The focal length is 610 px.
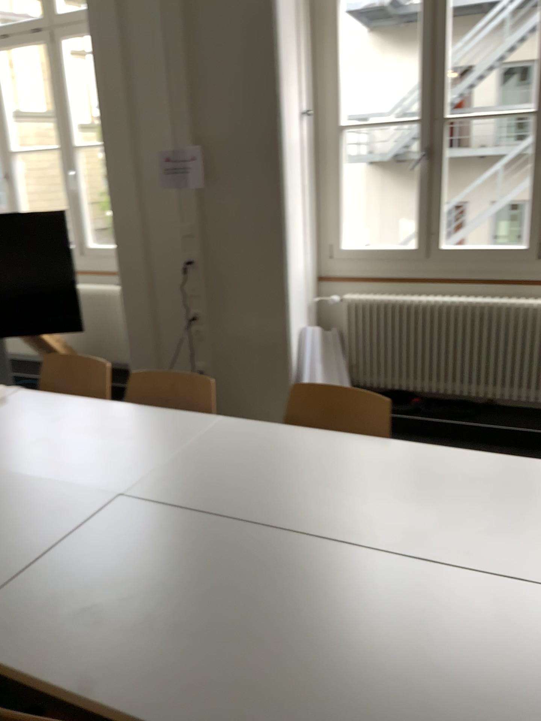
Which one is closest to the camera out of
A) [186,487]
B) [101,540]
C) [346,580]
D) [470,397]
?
[346,580]

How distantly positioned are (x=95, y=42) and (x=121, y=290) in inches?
57.9

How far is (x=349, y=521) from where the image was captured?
154cm

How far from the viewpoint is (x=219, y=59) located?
3299 millimetres

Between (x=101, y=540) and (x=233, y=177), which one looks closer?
(x=101, y=540)

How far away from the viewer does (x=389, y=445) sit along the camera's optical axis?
194 cm

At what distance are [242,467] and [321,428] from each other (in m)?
0.49

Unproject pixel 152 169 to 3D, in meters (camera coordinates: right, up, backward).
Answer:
(-0.70, 1.10, -3.62)

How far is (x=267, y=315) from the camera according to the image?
3641mm

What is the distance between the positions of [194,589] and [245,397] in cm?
250

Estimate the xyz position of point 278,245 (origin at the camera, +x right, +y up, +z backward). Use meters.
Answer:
(0.06, 0.63, -3.53)

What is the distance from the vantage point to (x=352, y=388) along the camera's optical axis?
2338 mm

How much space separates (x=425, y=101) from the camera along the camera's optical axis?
3447 mm

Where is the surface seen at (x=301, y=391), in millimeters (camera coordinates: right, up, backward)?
(124, -150, -2336)

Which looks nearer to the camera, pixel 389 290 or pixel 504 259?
pixel 504 259

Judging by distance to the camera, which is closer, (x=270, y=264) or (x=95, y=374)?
(x=95, y=374)

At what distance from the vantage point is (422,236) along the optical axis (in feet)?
12.2

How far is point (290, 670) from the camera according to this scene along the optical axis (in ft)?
3.58

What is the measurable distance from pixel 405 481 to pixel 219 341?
7.39 ft

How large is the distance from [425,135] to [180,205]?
1.48 m

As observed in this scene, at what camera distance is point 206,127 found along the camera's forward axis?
11.3ft

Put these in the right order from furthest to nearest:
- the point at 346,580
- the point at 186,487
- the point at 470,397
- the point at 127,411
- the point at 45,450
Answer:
1. the point at 470,397
2. the point at 127,411
3. the point at 45,450
4. the point at 186,487
5. the point at 346,580

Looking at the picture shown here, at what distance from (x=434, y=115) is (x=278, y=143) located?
90 centimetres
